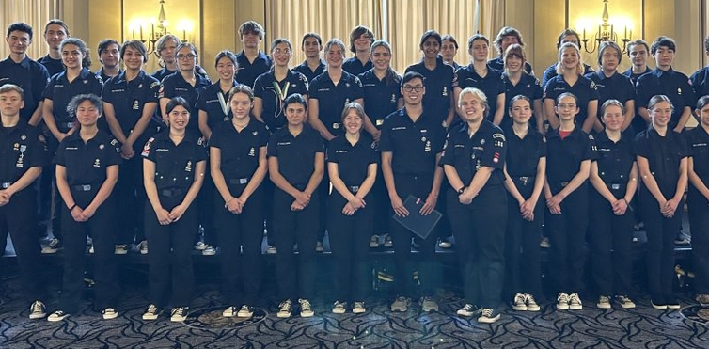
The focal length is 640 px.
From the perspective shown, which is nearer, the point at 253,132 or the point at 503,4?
the point at 253,132

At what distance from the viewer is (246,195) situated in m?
4.21

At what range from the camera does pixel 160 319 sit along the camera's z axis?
4.22m

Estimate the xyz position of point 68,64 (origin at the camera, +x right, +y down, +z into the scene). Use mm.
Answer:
(-1993, -769, 4583)

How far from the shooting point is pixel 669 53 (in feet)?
15.8

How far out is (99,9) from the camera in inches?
299

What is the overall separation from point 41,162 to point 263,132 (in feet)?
4.90

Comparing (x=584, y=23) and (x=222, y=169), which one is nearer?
(x=222, y=169)

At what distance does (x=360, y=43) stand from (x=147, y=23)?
354cm

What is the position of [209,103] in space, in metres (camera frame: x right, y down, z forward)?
(-1.03, -0.50, 4.62)

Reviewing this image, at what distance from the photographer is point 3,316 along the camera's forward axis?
14.4ft

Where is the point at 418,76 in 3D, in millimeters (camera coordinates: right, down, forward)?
(426, -647, 4219)

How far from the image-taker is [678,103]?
4.84 meters

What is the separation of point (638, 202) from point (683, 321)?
82 cm

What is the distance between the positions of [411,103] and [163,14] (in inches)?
169

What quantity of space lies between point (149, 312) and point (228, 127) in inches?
50.9

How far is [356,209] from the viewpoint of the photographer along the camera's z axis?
13.9 ft

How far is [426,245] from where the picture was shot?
4.41 metres

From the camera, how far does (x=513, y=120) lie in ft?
13.9

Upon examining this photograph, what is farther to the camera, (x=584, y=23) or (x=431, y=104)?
(x=584, y=23)

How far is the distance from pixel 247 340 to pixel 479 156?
1775mm
